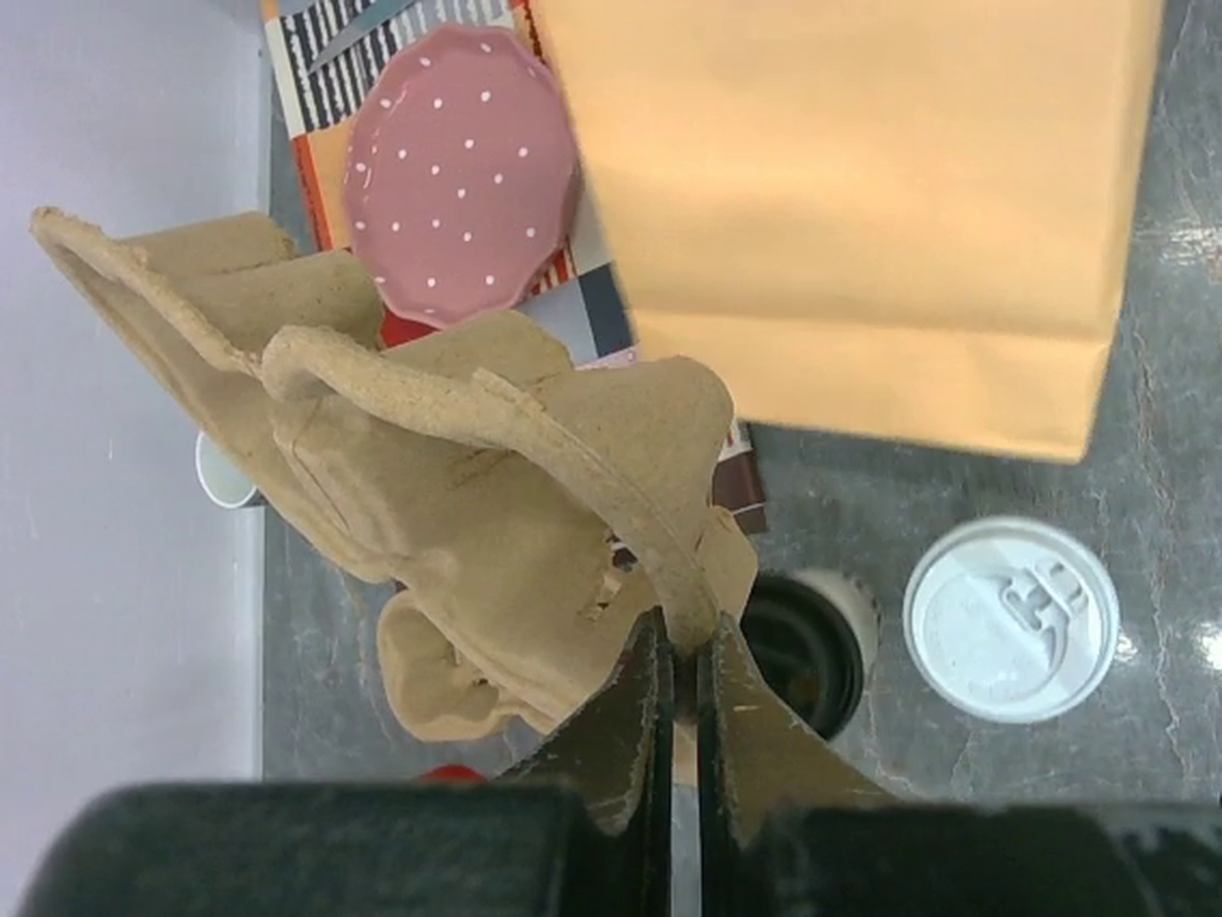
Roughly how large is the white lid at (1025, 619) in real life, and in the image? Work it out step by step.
Real size ≈ 8.6 cm
Edge pixels: (904, 619), (1117, 619)
Size in the image = 1117 − 904 = 213 px
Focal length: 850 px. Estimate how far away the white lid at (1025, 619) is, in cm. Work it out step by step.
Depth = focal length × real size / size in the image = 850 × 8.6 / 213 = 34.3 cm
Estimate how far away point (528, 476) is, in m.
0.177
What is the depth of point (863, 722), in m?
0.496
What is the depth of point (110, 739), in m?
0.645
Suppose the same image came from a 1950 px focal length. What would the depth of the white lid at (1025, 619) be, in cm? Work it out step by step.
Depth = focal length × real size / size in the image = 1950 × 8.6 / 213 = 78.7 cm
